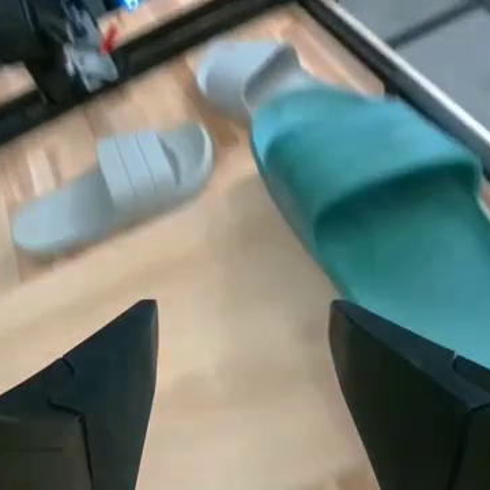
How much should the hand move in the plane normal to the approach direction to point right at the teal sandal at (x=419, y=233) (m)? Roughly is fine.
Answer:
right 0.11 / down 0.03
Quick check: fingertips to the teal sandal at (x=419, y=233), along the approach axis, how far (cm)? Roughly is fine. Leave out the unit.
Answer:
14
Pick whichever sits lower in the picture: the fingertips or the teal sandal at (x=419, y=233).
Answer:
the fingertips
